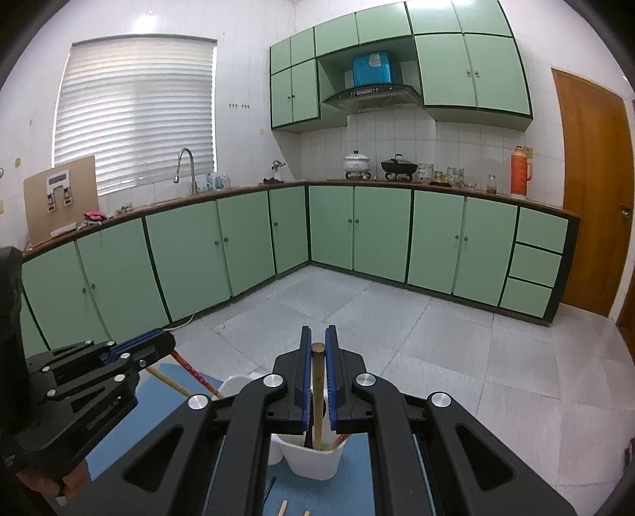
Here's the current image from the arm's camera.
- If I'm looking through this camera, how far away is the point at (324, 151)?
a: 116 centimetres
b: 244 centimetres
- b
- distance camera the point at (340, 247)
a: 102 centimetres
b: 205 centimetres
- b
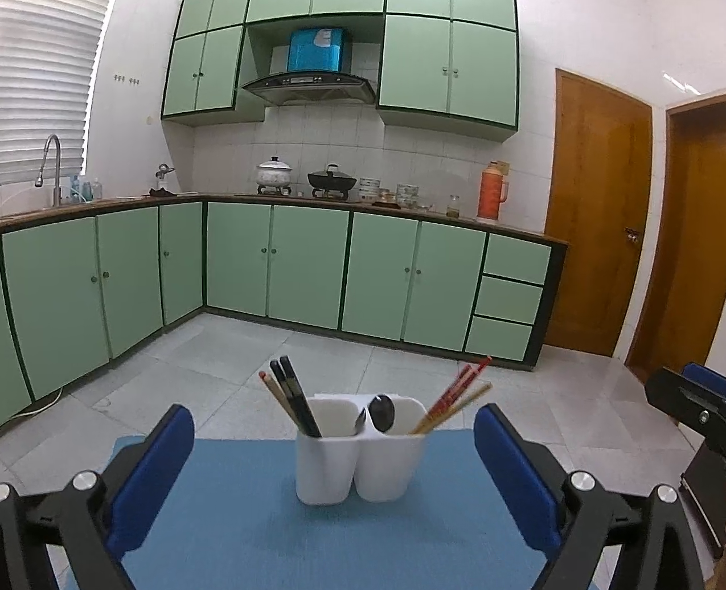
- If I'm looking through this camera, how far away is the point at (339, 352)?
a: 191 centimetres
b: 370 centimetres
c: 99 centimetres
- a
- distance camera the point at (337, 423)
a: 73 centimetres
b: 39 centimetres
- b
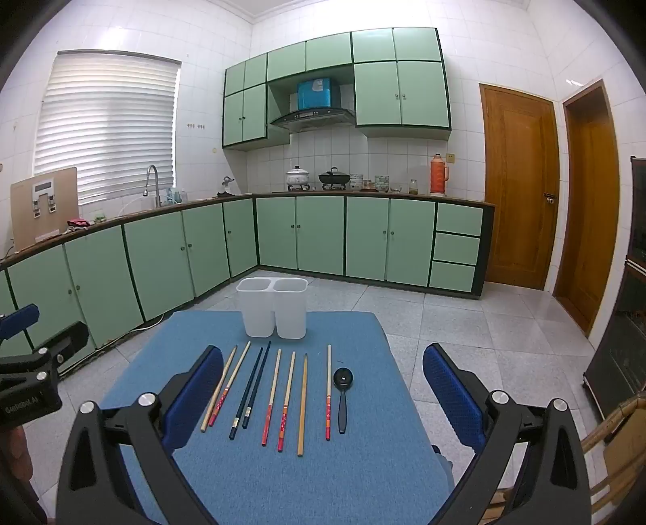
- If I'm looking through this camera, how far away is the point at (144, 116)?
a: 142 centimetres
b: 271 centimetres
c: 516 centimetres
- a
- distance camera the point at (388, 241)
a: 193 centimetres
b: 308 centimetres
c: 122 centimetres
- a
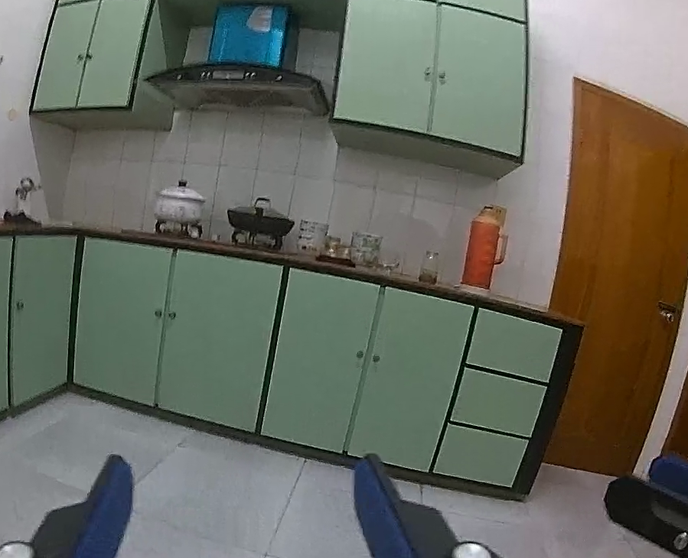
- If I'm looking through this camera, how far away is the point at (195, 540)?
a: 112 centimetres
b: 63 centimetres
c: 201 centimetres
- a
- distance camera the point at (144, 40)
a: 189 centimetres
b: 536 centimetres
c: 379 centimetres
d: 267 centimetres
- a
